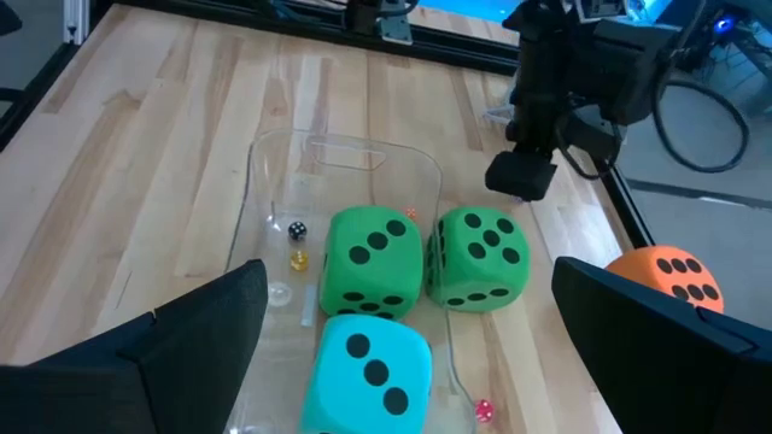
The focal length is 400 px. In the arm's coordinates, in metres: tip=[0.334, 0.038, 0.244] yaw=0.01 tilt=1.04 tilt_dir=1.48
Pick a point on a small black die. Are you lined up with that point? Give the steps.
Small black die: pixel (298, 230)
Going straight down, the gripper lands at: (352, 417)
Offset right in the image ≈ -0.056 m
Offset up in the image ≈ 0.179 m
Image right, in the arm's axes = (cos(yaw), sin(yaw)) = (cos(0.01), sin(0.01)) = (1.000, 0.010)
Image up, in the arm's axes = (-sin(yaw), cos(yaw)) = (-0.010, 1.000)
Move = offset right × image right + offset up × image up = -0.056 × (1.000, 0.010) + 0.179 × (-0.010, 1.000) = (-0.058, 0.178) m
New position = tip + move = (0.334, 0.038) + (-0.058, 0.178) = (0.276, 0.216) m
Length of the move = √((-0.058)² + 0.178²) = 0.187 m
Lined up (within 0.02 m)? 0.187 ≥ 0.02, so no
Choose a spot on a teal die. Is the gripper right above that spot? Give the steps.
Teal die: pixel (370, 379)
Going straight down, the gripper lands at: (352, 417)
Offset right in the image ≈ 0.011 m
Offset up in the image ≈ 0.023 m
Image right, in the arm's axes = (cos(yaw), sin(yaw)) = (cos(0.01), sin(0.01)) = (1.000, 0.010)
Image up, in the arm's axes = (-sin(yaw), cos(yaw)) = (-0.010, 1.000)
Move = offset right × image right + offset up × image up = 0.011 × (1.000, 0.010) + 0.023 × (-0.010, 1.000) = (0.011, 0.023) m
New position = tip + move = (0.334, 0.038) + (0.011, 0.023) = (0.345, 0.061) m
Length of the move = √(0.011² + 0.023²) = 0.025 m
Lined up (within 0.02 m)? 0.025 ≥ 0.02, so no
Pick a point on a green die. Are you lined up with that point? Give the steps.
Green die: pixel (374, 261)
Going straight down, the gripper lands at: (352, 417)
Offset right in the image ≈ 0.011 m
Offset up in the image ≈ 0.112 m
Image right, in the arm's axes = (cos(yaw), sin(yaw)) = (cos(0.01), sin(0.01)) = (1.000, 0.010)
Image up, in the arm's axes = (-sin(yaw), cos(yaw)) = (-0.010, 1.000)
Move = offset right × image right + offset up × image up = 0.011 × (1.000, 0.010) + 0.112 × (-0.010, 1.000) = (0.010, 0.112) m
New position = tip + move = (0.334, 0.038) + (0.010, 0.112) = (0.344, 0.150) m
Length of the move = √(0.010² + 0.112²) = 0.112 m
Lined up (within 0.02 m)? 0.112 ≥ 0.02, so no
